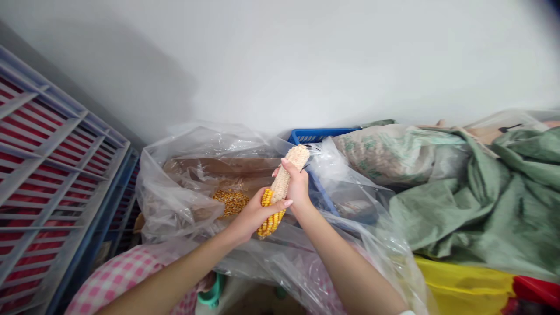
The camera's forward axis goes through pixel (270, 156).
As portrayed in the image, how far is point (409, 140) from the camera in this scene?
1.285ft

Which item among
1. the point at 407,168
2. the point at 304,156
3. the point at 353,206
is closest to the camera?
the point at 304,156

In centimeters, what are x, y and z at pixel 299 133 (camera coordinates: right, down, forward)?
(11.9, -13.0, 57.3)

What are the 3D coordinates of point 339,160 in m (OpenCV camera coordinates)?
(0.228, 0.014, 0.458)

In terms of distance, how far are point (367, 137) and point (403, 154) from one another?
0.435 ft

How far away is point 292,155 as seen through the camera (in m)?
0.257

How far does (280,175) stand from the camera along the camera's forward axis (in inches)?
10.19

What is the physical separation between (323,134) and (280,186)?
459 millimetres

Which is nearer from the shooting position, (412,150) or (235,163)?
(412,150)

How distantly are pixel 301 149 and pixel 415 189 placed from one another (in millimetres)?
341

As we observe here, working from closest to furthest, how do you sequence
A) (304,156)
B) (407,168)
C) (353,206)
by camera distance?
(304,156) < (407,168) < (353,206)

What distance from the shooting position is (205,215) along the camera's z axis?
276mm

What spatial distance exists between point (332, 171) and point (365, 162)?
5.12 inches

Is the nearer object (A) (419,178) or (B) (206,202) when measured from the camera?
(B) (206,202)

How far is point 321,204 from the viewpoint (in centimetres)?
35.2

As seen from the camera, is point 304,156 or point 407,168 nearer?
point 304,156

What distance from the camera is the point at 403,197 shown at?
13.15 inches

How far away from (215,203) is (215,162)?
13.18 inches

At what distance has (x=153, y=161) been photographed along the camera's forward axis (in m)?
0.232

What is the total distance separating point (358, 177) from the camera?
0.389 meters

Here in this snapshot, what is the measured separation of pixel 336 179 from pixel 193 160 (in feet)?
1.524

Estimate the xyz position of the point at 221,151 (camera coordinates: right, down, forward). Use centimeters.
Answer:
(-16.0, -2.6, 44.5)

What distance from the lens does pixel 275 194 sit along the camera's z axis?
0.822 feet
